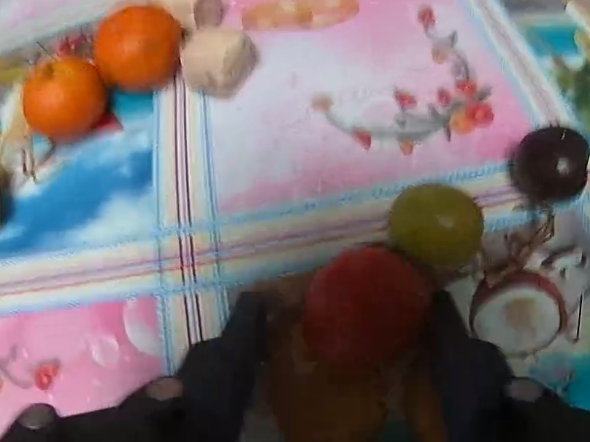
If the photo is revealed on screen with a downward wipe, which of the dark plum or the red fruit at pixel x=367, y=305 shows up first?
the dark plum
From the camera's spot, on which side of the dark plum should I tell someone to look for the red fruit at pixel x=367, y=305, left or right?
left
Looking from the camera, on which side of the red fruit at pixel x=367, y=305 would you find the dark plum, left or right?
right
